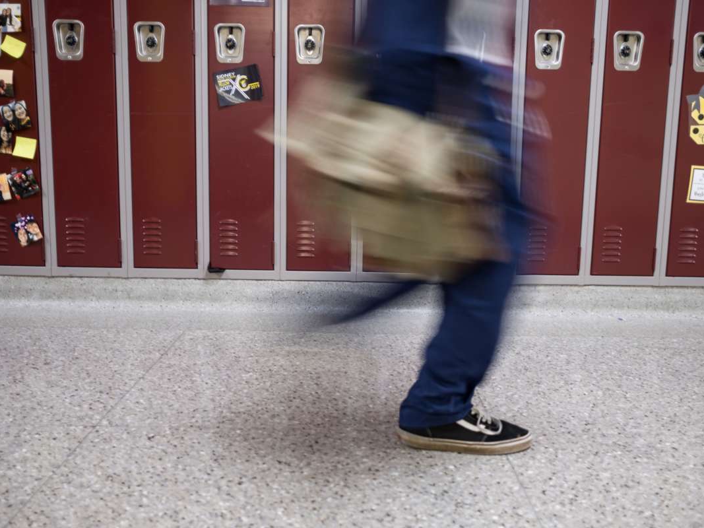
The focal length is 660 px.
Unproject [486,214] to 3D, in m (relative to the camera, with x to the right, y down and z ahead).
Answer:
(0.31, -0.12, 1.54)

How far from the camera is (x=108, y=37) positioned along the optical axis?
3479 millimetres

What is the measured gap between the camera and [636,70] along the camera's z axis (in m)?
3.48

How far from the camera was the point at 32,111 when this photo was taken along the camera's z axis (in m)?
3.56

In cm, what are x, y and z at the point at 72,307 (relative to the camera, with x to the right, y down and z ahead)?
(-149, 23, 352)

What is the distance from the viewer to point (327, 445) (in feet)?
6.08

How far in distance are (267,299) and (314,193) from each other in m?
2.15

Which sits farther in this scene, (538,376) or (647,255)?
(647,255)

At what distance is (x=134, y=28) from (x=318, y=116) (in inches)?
95.9

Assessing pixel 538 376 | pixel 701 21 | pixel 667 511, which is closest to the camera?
pixel 667 511

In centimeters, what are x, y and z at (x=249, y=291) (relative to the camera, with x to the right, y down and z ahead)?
(-56, 15, 362)

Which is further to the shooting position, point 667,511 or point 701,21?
point 701,21

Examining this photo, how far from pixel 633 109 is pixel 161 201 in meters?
2.59

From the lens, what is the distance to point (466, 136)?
4.91 ft

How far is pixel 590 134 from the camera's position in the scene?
11.6 feet

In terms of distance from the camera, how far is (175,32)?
348 centimetres

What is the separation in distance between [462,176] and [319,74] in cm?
218

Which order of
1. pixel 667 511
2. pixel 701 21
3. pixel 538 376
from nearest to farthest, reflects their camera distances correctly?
pixel 667 511
pixel 538 376
pixel 701 21

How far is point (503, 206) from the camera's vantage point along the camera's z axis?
5.11ft

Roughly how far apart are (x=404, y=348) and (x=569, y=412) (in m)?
0.84

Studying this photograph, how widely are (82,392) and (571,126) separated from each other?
273 centimetres

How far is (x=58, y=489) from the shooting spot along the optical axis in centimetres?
160

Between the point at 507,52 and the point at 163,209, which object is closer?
the point at 507,52
